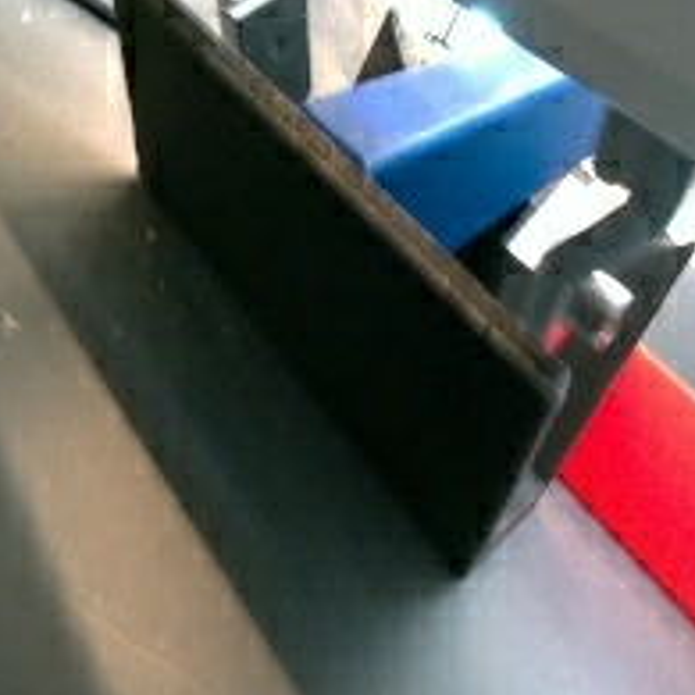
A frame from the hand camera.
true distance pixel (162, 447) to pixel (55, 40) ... 7.2 in
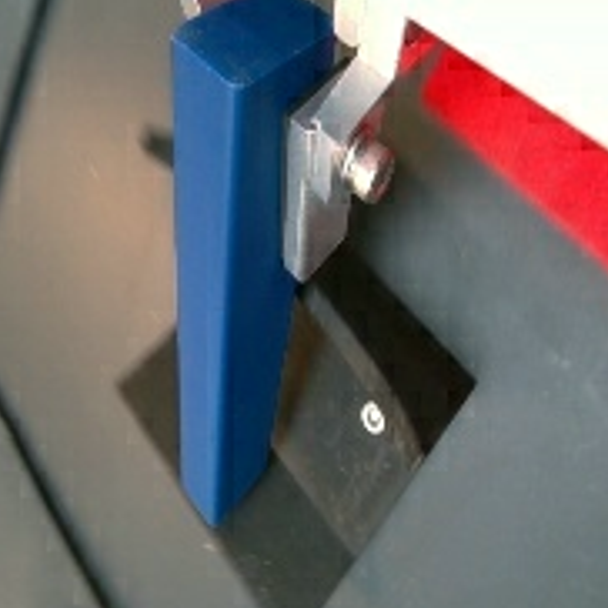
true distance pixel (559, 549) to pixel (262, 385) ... 4.6 in
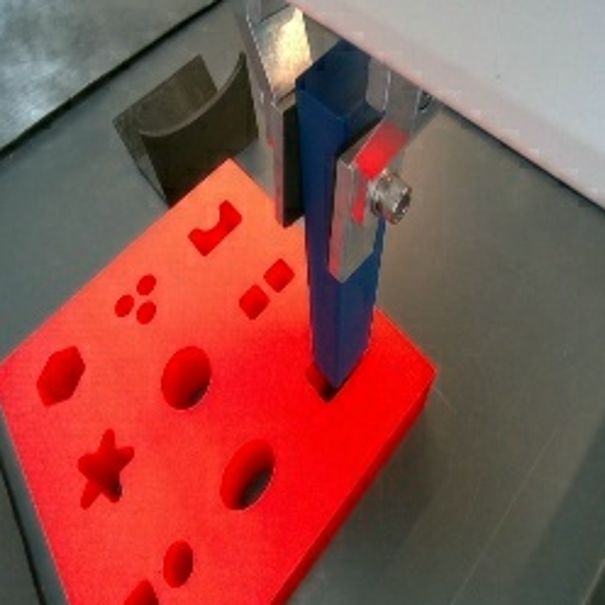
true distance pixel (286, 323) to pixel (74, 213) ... 11.4 in
